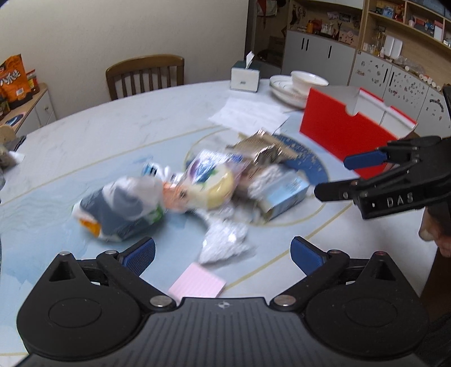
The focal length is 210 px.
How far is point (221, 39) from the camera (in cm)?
113.6
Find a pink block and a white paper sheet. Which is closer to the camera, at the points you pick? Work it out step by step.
Pink block: at (196, 282), depth ≈ 19.4 cm
White paper sheet: at (246, 116), depth ≈ 46.6 cm
Compare the depths: 19.4 < 46.6
Closer to the camera: pink block
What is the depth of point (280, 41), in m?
2.246
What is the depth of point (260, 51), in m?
2.644
